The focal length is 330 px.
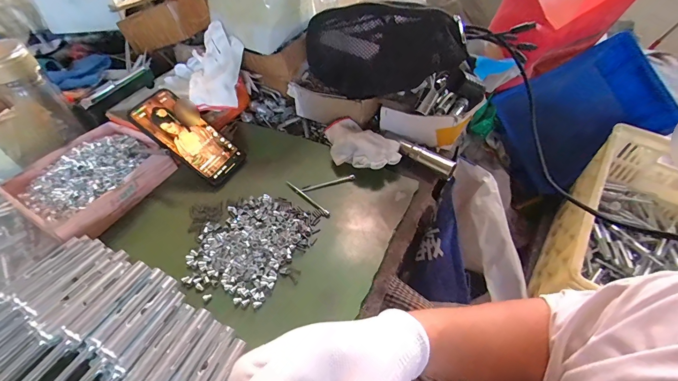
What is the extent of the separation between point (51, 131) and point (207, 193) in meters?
0.266

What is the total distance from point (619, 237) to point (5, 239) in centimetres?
111.7

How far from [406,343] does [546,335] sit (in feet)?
0.512

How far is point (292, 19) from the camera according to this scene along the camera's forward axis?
519 millimetres

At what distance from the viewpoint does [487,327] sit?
0.927 ft

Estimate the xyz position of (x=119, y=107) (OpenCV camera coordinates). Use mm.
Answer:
(-359, -136, 536)

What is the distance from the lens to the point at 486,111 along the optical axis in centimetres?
87.9

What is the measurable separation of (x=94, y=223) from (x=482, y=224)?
0.642m

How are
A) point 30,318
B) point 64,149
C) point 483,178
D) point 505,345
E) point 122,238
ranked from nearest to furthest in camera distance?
point 505,345, point 30,318, point 122,238, point 64,149, point 483,178

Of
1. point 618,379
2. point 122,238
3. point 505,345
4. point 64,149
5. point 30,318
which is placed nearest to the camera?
point 618,379

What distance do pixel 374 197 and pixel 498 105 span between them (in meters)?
0.615

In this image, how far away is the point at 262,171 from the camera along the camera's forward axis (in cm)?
50.6

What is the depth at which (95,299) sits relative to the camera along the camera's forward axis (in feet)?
1.079

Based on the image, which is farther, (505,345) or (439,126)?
(439,126)

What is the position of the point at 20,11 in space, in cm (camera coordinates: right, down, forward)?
(-55.9, -31.5, 57.4)

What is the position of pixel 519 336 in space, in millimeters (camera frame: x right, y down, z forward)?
(160, 129, 289)

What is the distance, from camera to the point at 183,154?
0.476 meters

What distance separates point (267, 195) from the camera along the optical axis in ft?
1.552

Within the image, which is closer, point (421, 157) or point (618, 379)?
point (618, 379)

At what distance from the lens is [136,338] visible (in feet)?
1.049

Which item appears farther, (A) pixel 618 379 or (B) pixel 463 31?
(B) pixel 463 31

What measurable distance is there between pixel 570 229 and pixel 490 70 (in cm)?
39.2

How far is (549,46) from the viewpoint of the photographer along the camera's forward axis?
0.787m
